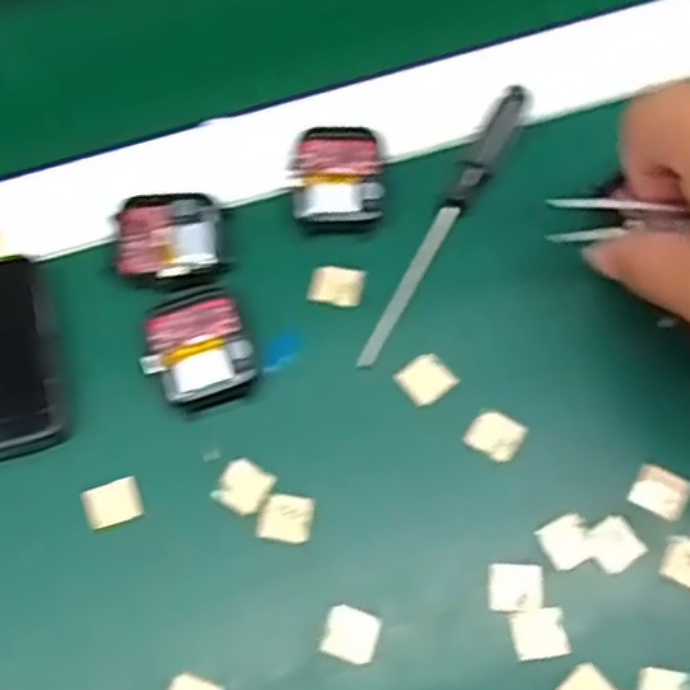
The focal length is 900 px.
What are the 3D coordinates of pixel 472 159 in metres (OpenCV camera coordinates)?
(0.051, -0.074, 0.359)

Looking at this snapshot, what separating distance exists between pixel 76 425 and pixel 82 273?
0.06 metres

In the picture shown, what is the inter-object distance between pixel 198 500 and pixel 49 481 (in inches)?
2.16

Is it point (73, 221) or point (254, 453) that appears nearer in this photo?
point (254, 453)

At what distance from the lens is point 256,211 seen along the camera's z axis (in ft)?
1.18

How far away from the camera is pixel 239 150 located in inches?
14.82

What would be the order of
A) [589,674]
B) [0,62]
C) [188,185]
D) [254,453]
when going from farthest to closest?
[0,62], [188,185], [254,453], [589,674]

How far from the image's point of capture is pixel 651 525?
313mm

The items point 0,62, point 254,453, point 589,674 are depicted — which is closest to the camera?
point 589,674

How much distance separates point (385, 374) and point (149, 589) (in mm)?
114

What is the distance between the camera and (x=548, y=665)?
297mm

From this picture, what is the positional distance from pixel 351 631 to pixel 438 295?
5.08 inches

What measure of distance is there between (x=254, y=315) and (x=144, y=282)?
0.04m

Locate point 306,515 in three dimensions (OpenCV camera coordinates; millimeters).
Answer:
(-14, 60, 318)

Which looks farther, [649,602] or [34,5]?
[34,5]

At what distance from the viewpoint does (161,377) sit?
0.33 m

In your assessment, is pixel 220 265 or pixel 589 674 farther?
pixel 220 265

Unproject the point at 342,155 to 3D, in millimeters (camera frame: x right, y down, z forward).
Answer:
(-1, -76, 363)

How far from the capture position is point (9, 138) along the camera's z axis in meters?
0.87

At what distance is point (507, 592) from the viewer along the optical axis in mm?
306

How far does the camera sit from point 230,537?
1.034 feet

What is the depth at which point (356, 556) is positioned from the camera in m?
0.31

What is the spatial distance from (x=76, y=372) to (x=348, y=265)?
0.11 metres
